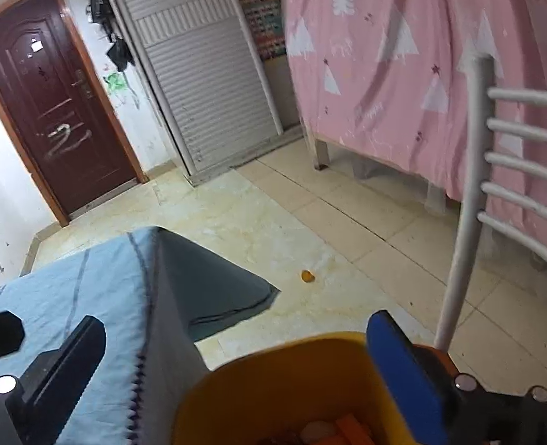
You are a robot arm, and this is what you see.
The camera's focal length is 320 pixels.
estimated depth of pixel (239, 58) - 76.8 inches
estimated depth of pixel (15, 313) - 9.8 inches
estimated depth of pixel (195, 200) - 79.6 inches
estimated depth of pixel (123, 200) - 93.9 inches
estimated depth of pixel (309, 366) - 12.1 inches
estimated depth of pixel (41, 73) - 71.0 inches
